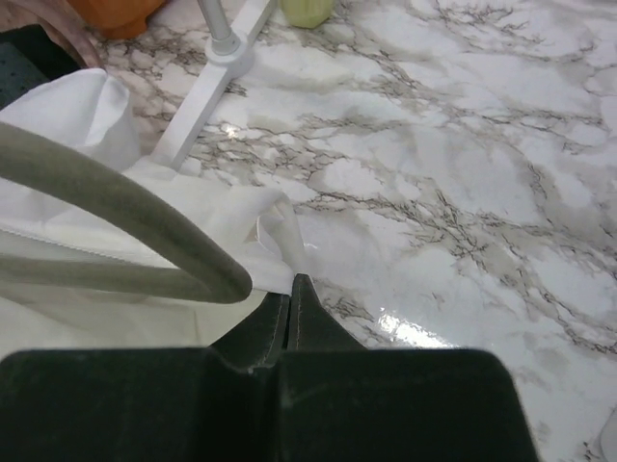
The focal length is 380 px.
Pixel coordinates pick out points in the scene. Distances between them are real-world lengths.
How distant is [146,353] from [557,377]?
405 millimetres

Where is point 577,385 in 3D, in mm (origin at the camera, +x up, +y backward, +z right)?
(-137, -336, 240)

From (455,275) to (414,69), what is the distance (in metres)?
0.255

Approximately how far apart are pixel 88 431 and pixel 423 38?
536 millimetres

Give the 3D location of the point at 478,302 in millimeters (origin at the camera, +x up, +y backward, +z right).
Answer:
(-68, -367, 163)

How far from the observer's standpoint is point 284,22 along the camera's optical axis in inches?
19.71

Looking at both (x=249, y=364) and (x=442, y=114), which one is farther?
(x=442, y=114)

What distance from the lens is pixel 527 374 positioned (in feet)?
1.124

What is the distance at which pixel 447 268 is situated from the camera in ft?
1.247

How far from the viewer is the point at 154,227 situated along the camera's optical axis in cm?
7.7

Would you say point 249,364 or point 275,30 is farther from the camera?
point 275,30

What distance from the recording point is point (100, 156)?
346 mm

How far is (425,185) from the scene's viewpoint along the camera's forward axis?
1.344ft

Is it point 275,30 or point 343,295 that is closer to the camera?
point 343,295

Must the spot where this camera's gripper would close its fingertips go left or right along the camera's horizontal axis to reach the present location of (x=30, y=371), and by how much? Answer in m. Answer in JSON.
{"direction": "left", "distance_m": 0.019}

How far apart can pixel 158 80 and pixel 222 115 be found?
0.110 m

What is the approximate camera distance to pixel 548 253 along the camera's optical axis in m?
0.374

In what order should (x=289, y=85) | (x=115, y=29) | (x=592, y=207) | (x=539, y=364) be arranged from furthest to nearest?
(x=115, y=29) → (x=289, y=85) → (x=592, y=207) → (x=539, y=364)

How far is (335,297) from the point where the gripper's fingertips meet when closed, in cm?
24.0

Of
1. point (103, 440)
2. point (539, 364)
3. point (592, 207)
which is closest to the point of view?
point (103, 440)

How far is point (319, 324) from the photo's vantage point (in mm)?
93

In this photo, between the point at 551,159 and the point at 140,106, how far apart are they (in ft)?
1.619

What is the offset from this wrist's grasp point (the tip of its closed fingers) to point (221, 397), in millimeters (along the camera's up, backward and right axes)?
(1, 107, -4)

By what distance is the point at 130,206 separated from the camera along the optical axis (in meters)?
0.071

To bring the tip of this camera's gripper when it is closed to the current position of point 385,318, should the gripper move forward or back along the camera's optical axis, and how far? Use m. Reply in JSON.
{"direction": "forward", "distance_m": 0.223}

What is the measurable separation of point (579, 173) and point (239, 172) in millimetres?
370

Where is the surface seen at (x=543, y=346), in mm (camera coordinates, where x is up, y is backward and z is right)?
(-106, -349, 216)
